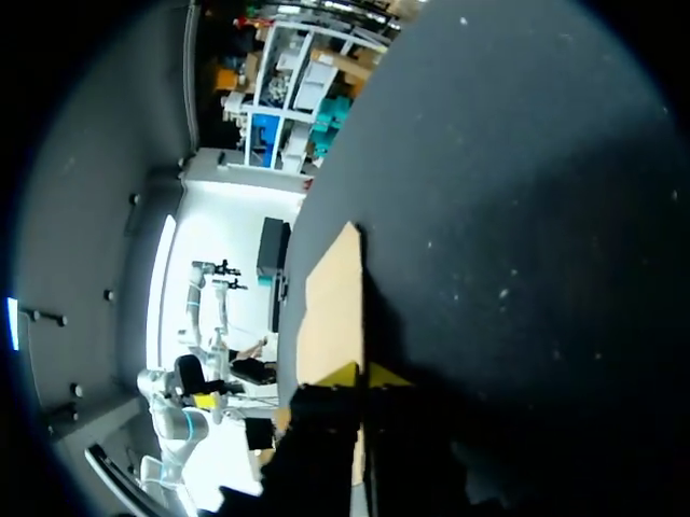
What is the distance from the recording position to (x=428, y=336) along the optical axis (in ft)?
0.28

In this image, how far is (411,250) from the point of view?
0.10m

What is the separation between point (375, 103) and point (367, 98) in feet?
0.15

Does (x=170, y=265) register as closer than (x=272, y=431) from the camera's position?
No

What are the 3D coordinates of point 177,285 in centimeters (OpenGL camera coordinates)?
(-264.3, -13.4, -245.6)

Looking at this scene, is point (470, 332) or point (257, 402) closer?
point (470, 332)

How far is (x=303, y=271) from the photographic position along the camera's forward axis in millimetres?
378

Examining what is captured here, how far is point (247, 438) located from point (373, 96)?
2359 mm

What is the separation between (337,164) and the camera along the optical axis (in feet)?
0.86

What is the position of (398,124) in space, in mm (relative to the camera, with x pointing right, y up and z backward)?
(25, 102, -124)

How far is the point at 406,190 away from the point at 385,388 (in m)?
0.09

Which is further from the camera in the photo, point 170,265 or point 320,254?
point 170,265

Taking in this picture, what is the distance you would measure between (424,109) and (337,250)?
13.4 centimetres

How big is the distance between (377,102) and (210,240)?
342.7cm

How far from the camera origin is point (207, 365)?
4.072 ft

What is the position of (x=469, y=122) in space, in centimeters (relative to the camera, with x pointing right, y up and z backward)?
(4.5, 6.4, -6.9)

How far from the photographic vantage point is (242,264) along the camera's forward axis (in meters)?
2.87

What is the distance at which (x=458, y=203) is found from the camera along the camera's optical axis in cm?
7.6

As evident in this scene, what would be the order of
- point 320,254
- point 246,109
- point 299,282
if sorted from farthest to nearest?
point 246,109, point 299,282, point 320,254

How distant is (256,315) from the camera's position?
109.89 inches

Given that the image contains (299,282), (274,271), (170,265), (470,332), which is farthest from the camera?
(170,265)

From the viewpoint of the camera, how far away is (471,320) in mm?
66

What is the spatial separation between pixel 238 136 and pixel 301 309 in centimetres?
373.3
